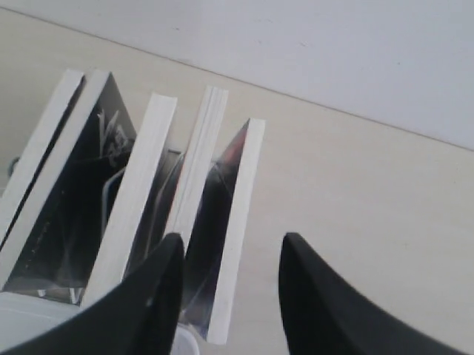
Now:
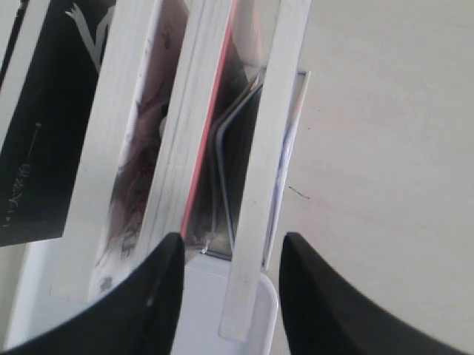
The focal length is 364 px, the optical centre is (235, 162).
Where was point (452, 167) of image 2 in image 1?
[324, 241]
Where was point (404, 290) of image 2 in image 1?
hidden
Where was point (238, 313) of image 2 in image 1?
[220, 324]
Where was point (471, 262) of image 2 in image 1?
hidden
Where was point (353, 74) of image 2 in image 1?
[260, 170]
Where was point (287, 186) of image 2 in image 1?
hidden
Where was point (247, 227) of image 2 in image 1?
[227, 266]
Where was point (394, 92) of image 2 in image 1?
[287, 185]
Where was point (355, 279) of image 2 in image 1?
[260, 331]
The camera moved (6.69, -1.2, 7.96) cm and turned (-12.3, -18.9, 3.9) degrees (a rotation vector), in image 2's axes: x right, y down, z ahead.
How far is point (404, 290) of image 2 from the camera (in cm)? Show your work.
In image 1: hidden, so can't triangulate
Depth ~ 32.1 cm
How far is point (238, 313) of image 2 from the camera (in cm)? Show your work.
In image 1: (220, 324)
Lens distortion: small
Corrected for the turn = (220, 324) rotated by (12.3, 18.9, -3.9) degrees = (349, 238)
Disparity in x = 349 - 238 = 111 px
Pixels from centre = 349 - 235 = 114 px
Depth = (focal length * move right - pixels from centre * move ahead) / disparity = (364 * 6.69 - 114 * 7.96) / 111 = (2435.16 - 907.44) / 111 = 1527.72 / 111 = 13.8 cm
